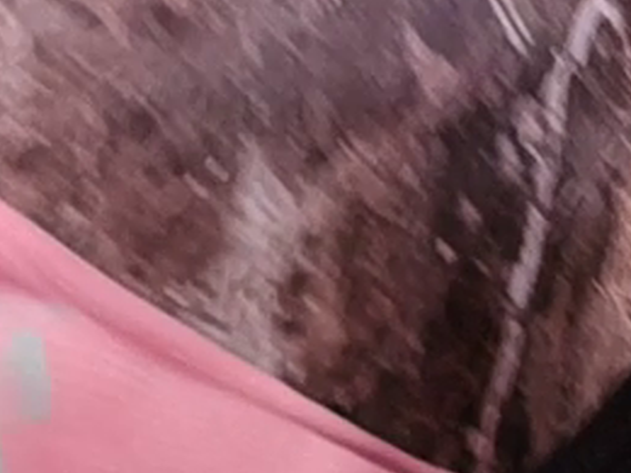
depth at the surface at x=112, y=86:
0.115 meters
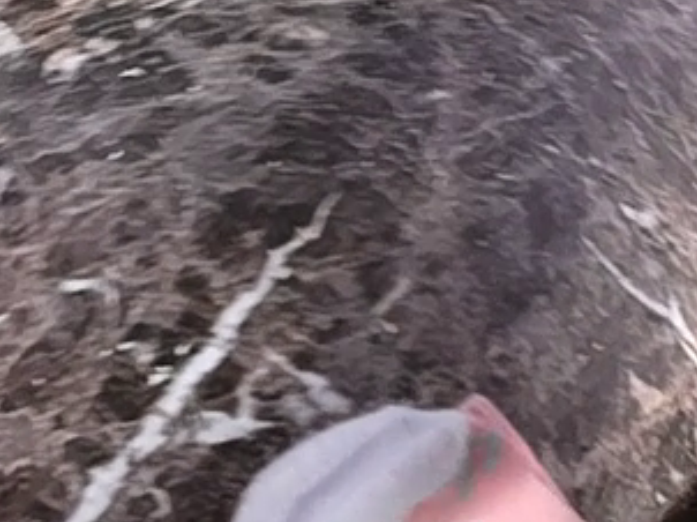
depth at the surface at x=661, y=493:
0.239 meters
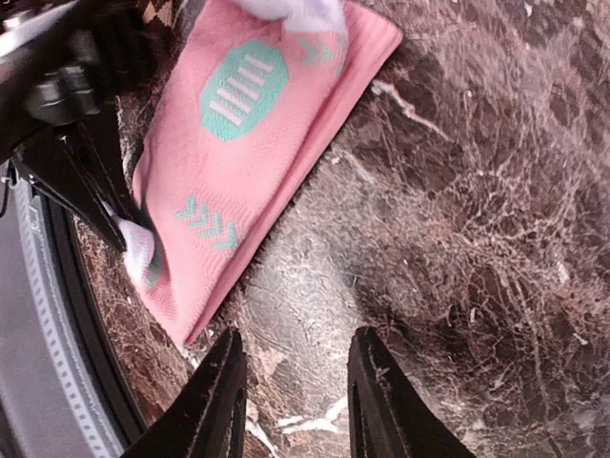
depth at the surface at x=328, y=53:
0.123 meters
